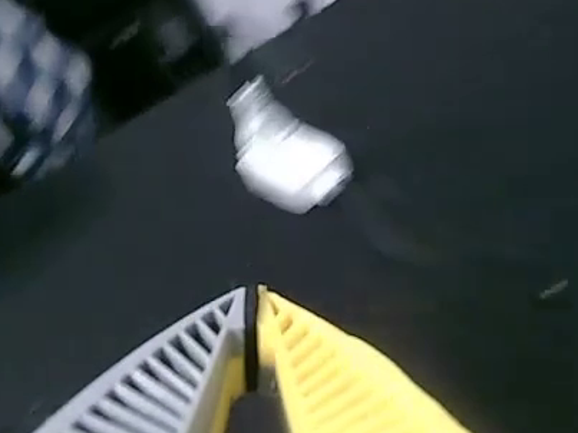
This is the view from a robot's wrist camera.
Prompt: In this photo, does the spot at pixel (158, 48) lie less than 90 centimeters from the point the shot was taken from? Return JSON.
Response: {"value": false}

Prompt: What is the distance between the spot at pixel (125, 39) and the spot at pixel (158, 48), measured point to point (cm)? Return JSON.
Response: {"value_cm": 8.9}

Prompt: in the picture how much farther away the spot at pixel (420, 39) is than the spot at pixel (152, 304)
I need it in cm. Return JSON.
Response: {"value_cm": 8.3}

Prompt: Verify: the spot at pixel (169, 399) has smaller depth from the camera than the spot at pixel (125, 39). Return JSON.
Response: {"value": true}

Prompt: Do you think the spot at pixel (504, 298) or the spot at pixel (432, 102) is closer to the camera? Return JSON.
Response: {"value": "spot at pixel (504, 298)"}

